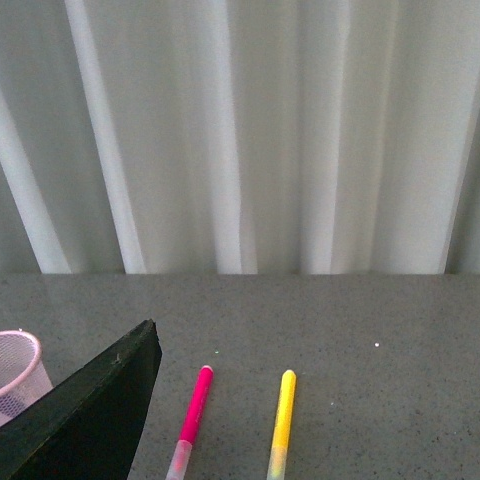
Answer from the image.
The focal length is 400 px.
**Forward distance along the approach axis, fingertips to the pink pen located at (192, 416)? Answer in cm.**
18.2 cm

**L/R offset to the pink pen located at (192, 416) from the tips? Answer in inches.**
Left by 3.9 in

